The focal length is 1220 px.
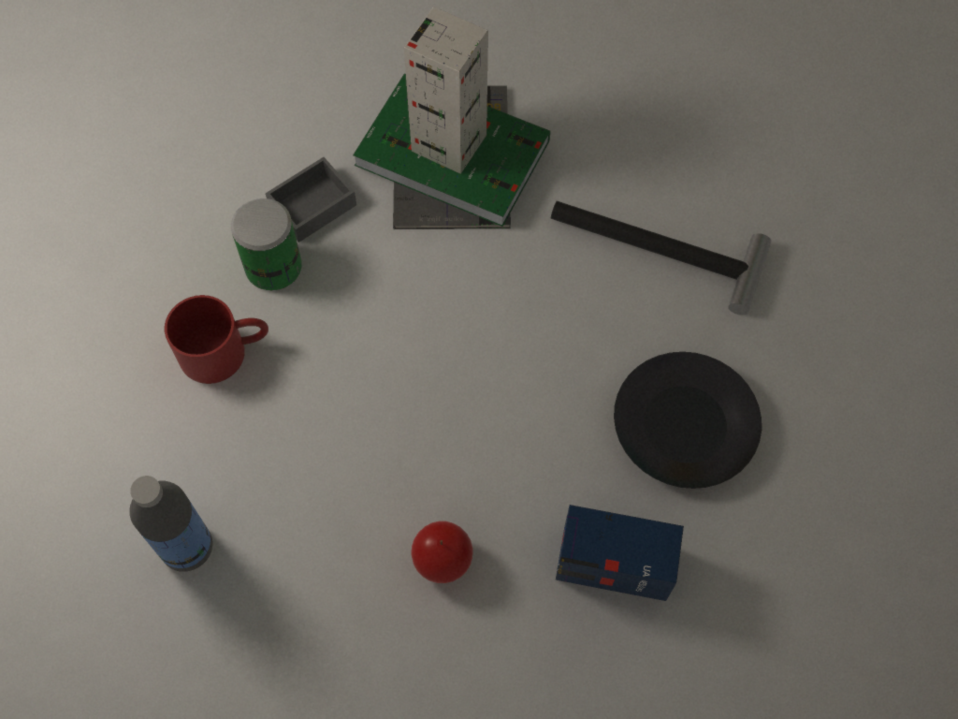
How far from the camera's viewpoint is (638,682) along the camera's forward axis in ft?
4.448

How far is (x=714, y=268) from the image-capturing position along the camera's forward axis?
1562 millimetres

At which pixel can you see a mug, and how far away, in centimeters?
(205, 334), 153.2 centimeters

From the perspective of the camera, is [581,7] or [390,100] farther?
[581,7]

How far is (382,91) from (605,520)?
711 mm

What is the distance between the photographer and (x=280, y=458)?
1.466m

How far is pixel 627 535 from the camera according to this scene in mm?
1344

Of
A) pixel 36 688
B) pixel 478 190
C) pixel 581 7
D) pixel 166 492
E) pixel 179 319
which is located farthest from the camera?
pixel 581 7

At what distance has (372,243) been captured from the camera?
159.5 centimetres

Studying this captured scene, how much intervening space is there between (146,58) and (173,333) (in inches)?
18.53

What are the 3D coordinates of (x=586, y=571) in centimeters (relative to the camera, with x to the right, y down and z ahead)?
(11.9, 23.5, 134.9)

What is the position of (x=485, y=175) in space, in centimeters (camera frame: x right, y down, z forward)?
(0.8, -24.2, 160.1)

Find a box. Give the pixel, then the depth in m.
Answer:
(447, 88), 1.452 m

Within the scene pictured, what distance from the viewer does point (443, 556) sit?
1.351 m

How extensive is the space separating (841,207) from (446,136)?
0.538 meters

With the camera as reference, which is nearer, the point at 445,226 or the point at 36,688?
the point at 36,688

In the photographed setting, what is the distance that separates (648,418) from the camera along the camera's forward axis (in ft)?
4.879

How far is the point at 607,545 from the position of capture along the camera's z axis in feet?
4.395

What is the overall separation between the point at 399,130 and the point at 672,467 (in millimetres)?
580
